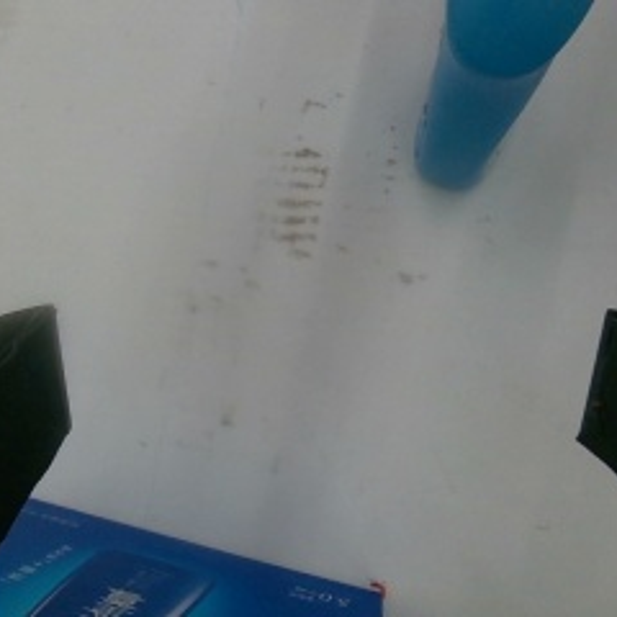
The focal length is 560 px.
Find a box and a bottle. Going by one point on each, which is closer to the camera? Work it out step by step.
Box: pixel (80, 564), depth ≈ 28.7 cm
Bottle: pixel (505, 34), depth ≈ 19.4 cm
Depths: 19.4 < 28.7
Closer: bottle
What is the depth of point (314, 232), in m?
0.356
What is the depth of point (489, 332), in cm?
33.1
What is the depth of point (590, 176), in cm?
33.0
